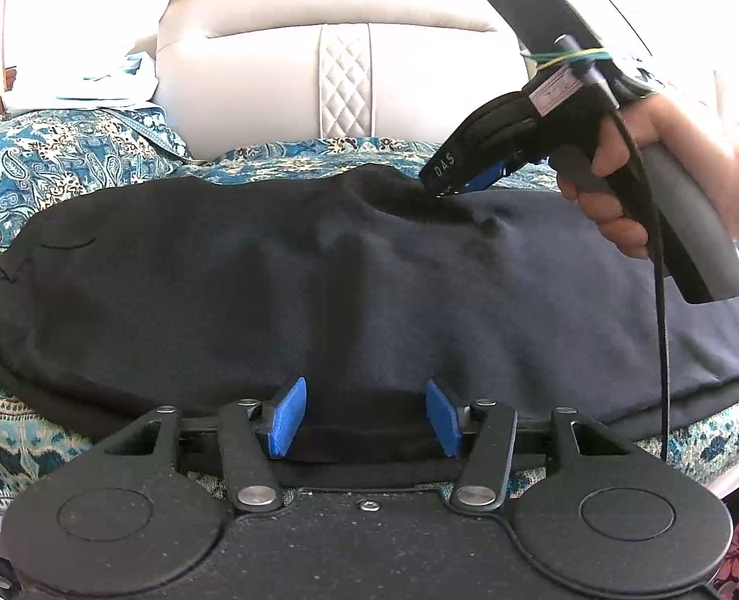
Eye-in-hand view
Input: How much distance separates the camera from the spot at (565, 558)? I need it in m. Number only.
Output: 0.041
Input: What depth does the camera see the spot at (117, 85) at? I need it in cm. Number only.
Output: 46.4
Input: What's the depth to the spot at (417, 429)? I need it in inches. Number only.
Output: 6.0
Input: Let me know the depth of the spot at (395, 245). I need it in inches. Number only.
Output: 9.5
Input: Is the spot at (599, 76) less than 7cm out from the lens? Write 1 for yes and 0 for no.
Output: 0
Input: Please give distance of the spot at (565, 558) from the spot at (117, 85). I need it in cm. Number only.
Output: 75.7
